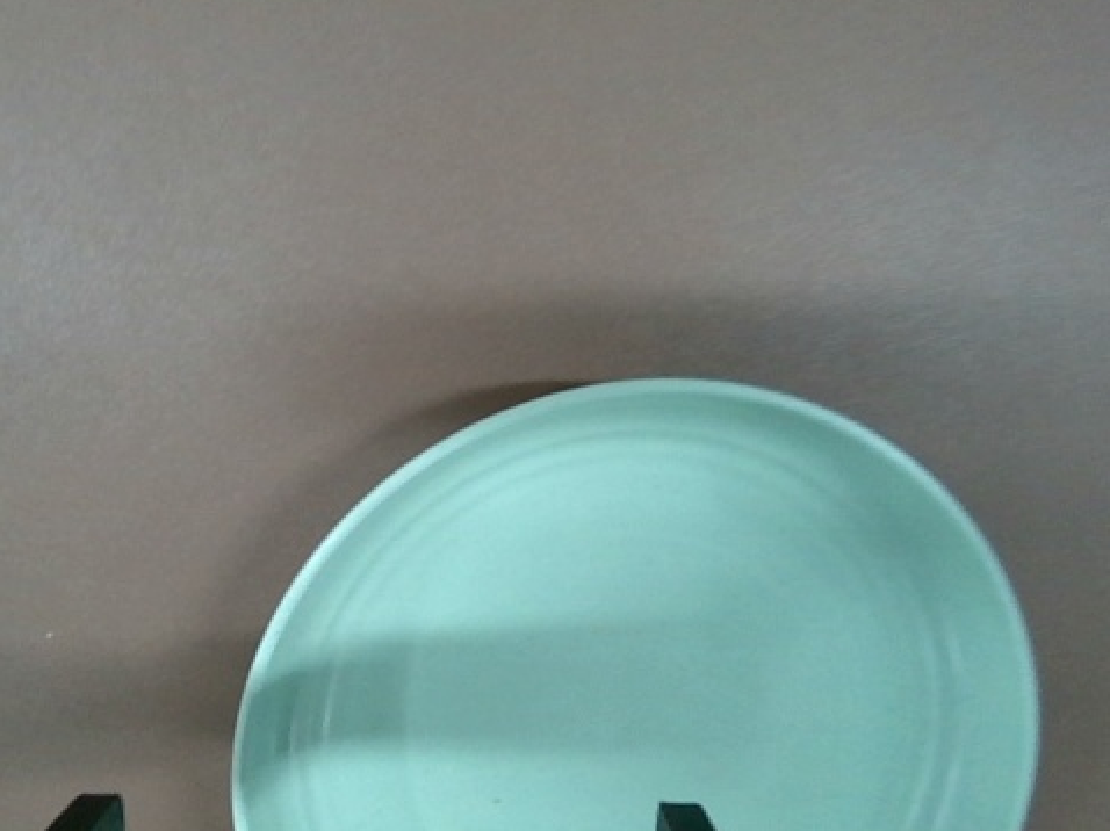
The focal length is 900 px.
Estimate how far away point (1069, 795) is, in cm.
26.0
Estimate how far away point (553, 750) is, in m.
0.240
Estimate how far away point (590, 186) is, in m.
0.215
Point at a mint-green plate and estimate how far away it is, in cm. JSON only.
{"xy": [674, 646], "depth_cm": 23.6}
